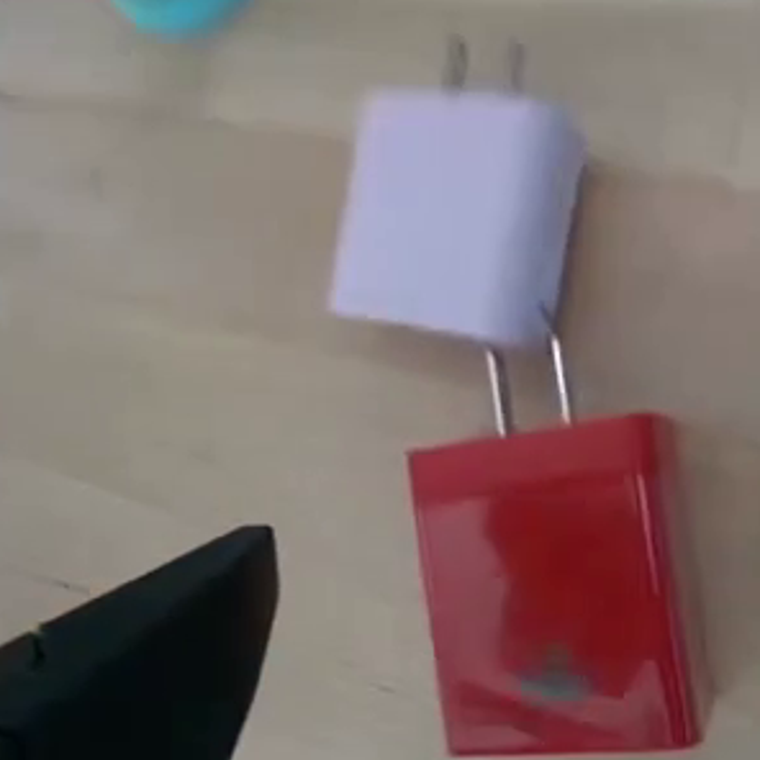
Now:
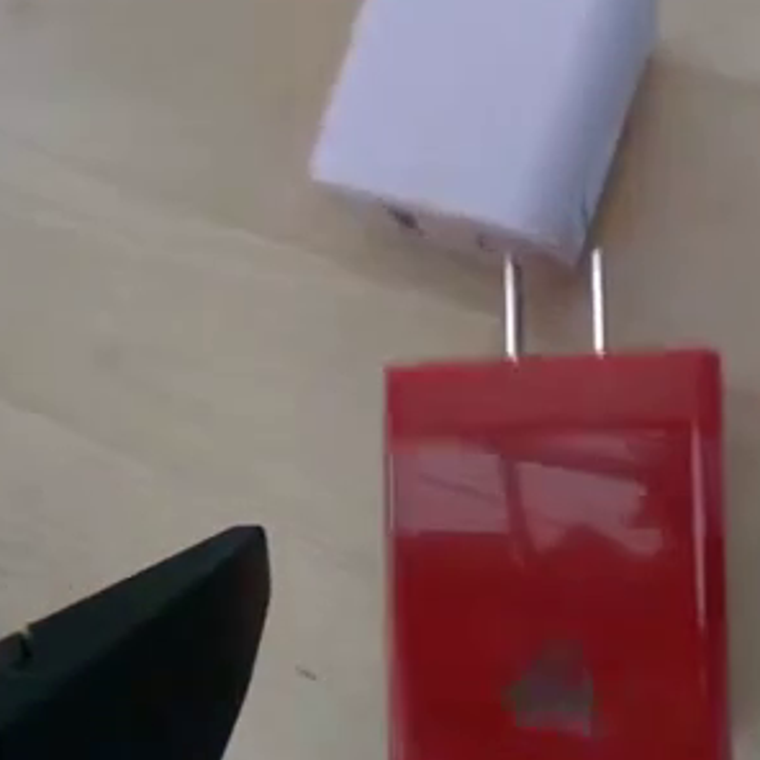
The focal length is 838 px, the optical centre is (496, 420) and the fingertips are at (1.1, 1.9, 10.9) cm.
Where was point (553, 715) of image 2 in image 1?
[561, 698]
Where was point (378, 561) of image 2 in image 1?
[420, 595]
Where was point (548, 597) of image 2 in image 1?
[548, 611]
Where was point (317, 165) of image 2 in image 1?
[333, 300]
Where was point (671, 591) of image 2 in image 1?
[638, 598]
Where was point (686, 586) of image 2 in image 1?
[648, 594]
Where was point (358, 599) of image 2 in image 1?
[414, 626]
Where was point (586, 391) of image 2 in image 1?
[558, 454]
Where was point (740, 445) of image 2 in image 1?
[696, 468]
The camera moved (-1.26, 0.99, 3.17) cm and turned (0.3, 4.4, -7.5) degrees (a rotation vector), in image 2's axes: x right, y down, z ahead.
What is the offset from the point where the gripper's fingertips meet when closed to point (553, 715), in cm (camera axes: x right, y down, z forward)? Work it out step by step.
In image 1: (561, 698)
Lens distortion: small
With the camera's turn undone = (561, 698) rotated by (-0.3, -4.4, 7.5) degrees = (460, 704)
Parallax in x = 460 − 553 = -93 px
Pixels from centre = 460 − 496 = -36 px
Depth = (focal length × move right − pixels from centre × move ahead) ÷ parallax = (838 × (-1.26) − (-36) × 3.17) ÷ (-93) = (-1055.88 − (-114.12)) ÷ (-93) = -941.76 ÷ (-93) = 10.1 cm
Right of the camera = (x − centre x) × depth ÷ focal length = (553 − 496) × 10.1 ÷ 838 = 0.7 cm
Down from the camera = (y − centre y) × depth ÷ focal length = (715 − 420) × 10.1 ÷ 838 = 3.6 cm
From the fingertips = (right, down, depth) − fingertips = (0.7, 3.6, 10.1) − (1.1, 1.9, 10.9) = (-0.4, 1.7, -0.8) cm
Would closing now pinch that exact spot? maybe
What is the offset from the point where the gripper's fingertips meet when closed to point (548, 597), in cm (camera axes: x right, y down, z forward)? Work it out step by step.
In image 1: (548, 611)
Lens distortion: small
With the camera's turn undone = (548, 611) rotated by (-0.3, -4.4, 7.5) degrees = (458, 616)
Parallax in x = 458 − 548 = -90 px
Pixels from centre = 458 − 496 = -38 px
Depth = (focal length × move right − pixels from centre × move ahead) ÷ parallax = (838 × (-1.26) − (-38) × 3.17) ÷ (-90) = (-1055.88 − (-120.46)) ÷ (-90) = -935.42 ÷ (-90) = 10.4 cm
Right of the camera = (x − centre x) × depth ÷ focal length = (548 − 496) × 10.4 ÷ 838 = 0.6 cm
Down from the camera = (y − centre y) × depth ÷ focal length = (597 − 420) × 10.4 ÷ 838 = 2.2 cm
From the fingertips = (right, down, depth) − fingertips = (0.6, 2.2, 10.4) − (1.1, 1.9, 10.9) = (-0.5, 0.3, -0.5) cm
Would closing now pinch that exact spot? yes
